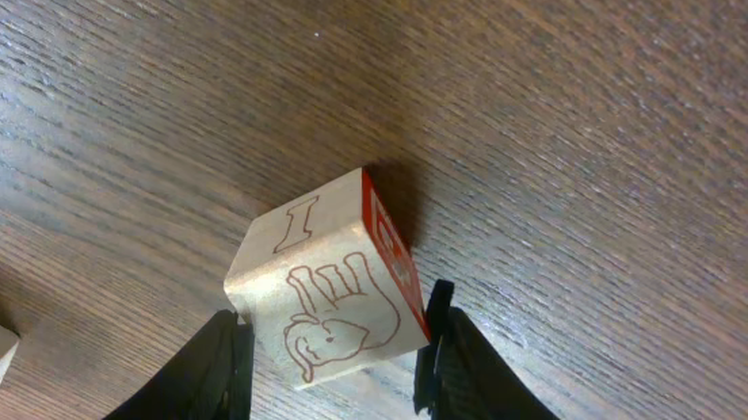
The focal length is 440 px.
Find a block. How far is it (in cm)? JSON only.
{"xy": [321, 283], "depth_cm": 8.3}
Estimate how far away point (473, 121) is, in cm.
9.7
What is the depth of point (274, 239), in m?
0.09
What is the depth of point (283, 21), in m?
0.09
